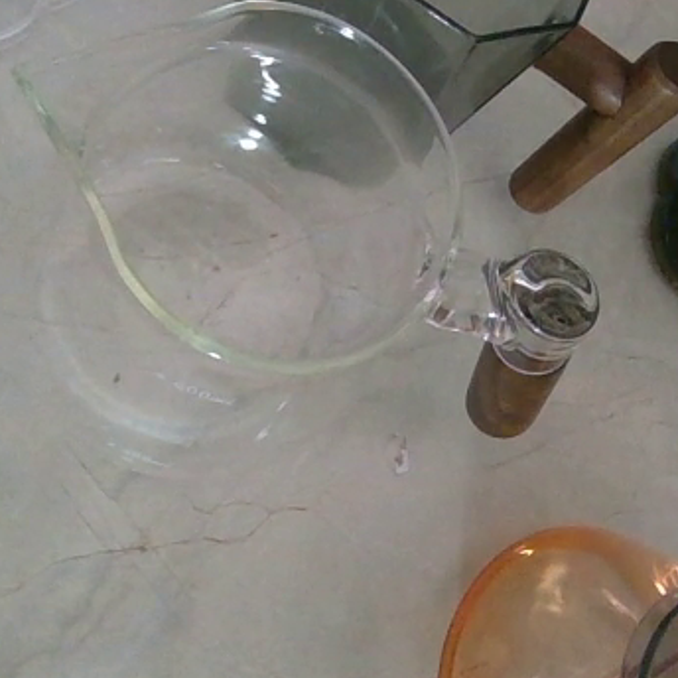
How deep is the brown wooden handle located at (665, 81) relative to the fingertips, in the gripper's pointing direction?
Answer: about 0.145 m
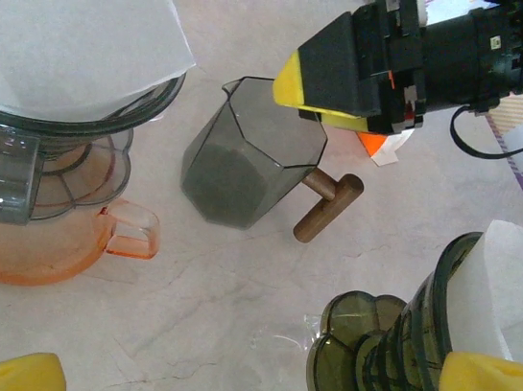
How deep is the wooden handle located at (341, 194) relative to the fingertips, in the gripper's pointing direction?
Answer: about 0.203 m
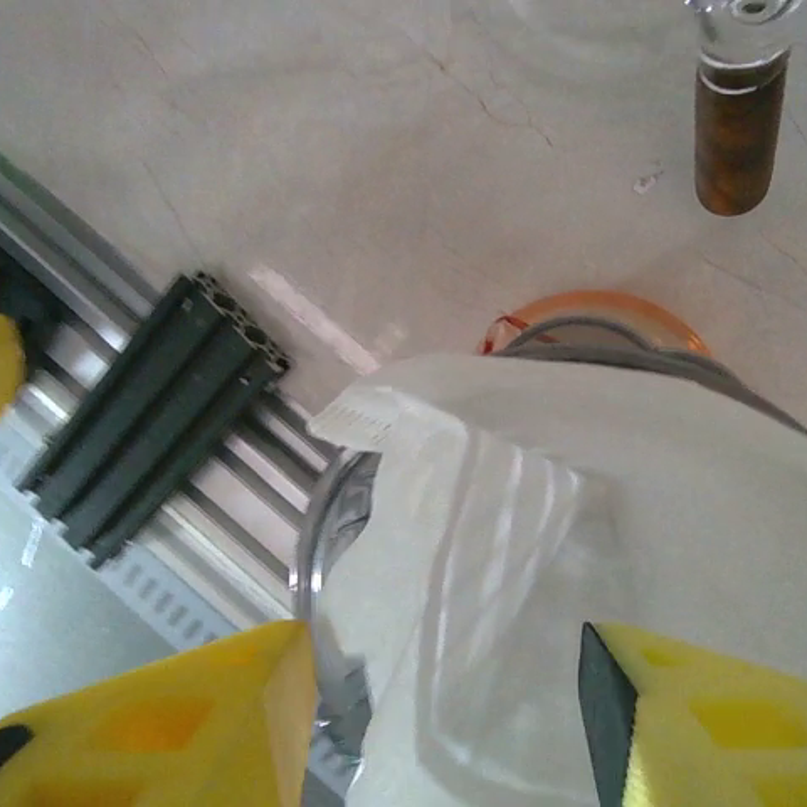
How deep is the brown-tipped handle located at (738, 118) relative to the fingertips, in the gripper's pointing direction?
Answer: about 0.108 m
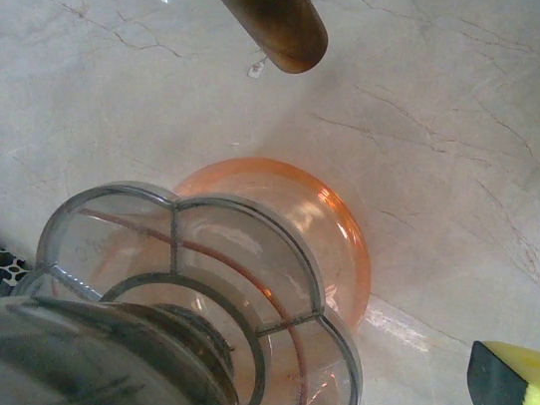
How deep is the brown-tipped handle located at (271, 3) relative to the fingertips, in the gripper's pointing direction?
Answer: about 0.054 m
